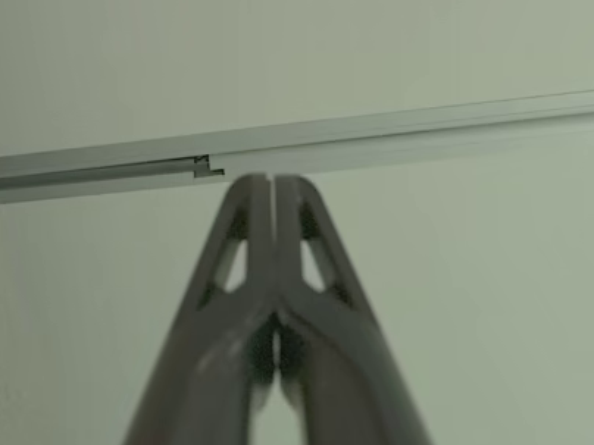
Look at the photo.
depth from camera for the point at (105, 82)
Report lengths in mm.
Approximately 723 millimetres.
Can you measure the point at (403, 160) to the point at (522, 118), in mm?
Approximately 142 millimetres.
what is distance of the point at (181, 56) to the camera
Report lengths in mm.
Approximately 716 millimetres.
Camera distance of the point at (488, 19), in mm?
Approximately 730 millimetres.
Checking: how far is the point at (105, 82) from the point at (181, 56), in mm?
Approximately 83 millimetres.
Depth of the point at (410, 53) from the viewer, in mm?
Approximately 744 millimetres.
